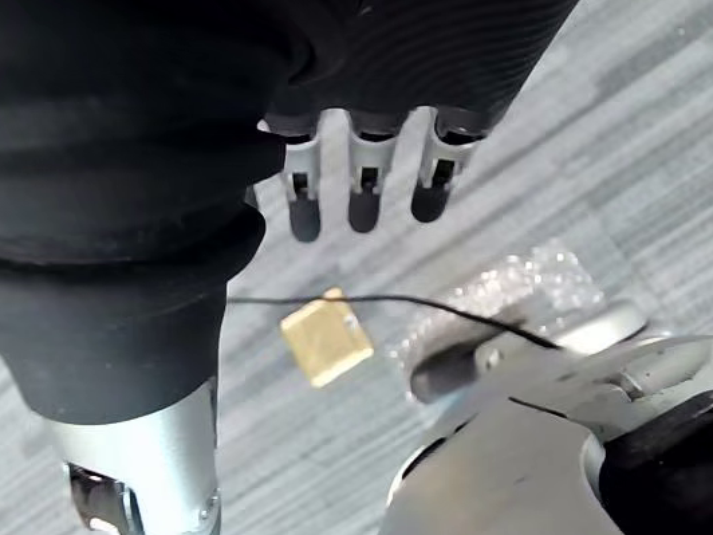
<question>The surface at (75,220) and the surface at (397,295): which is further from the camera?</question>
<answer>surface at (397,295)</answer>
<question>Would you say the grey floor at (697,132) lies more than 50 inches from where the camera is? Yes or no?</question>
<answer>No</answer>
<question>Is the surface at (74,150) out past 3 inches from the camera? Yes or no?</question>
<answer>No</answer>
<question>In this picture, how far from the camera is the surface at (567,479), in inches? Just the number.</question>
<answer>4.9</answer>
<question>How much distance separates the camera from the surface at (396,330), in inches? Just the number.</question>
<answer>23.3</answer>
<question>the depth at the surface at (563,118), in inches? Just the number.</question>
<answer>22.7</answer>
